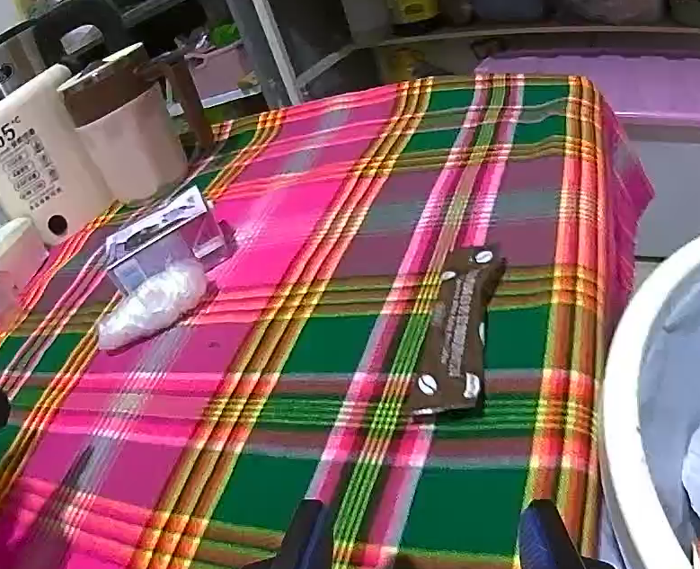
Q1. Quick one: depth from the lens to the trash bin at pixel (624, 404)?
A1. The trash bin at pixel (624, 404) sits about 6.2 inches away.

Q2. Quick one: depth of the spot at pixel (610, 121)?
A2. The spot at pixel (610, 121) sits about 15.2 inches away.

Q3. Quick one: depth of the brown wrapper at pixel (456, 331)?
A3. The brown wrapper at pixel (456, 331) sits about 8.2 inches away.

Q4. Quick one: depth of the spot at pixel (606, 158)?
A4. The spot at pixel (606, 158) sits about 12.8 inches away.

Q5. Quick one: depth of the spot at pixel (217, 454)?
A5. The spot at pixel (217, 454) sits about 8.4 inches away.

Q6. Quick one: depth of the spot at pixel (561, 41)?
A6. The spot at pixel (561, 41) sits about 40.9 inches away.

